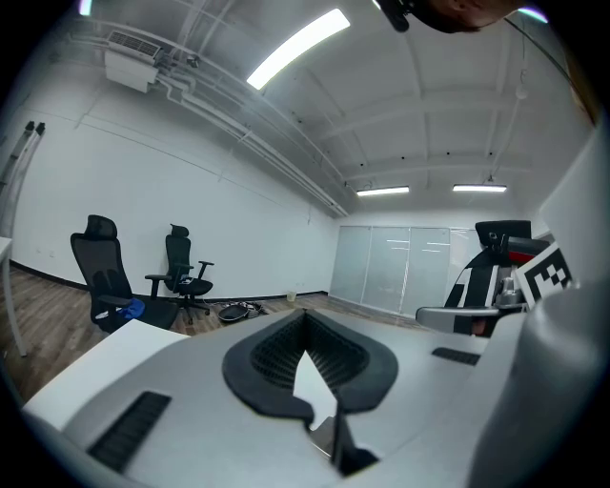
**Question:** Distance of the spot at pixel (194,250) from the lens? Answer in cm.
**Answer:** 188.1

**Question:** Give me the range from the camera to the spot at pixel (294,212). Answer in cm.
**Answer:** 352.6

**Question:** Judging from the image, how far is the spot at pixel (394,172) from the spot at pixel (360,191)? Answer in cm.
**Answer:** 104.3

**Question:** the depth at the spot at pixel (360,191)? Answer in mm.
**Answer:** 3229

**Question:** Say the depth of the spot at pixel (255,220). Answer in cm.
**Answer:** 269.0

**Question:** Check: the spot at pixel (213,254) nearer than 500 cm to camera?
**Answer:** yes

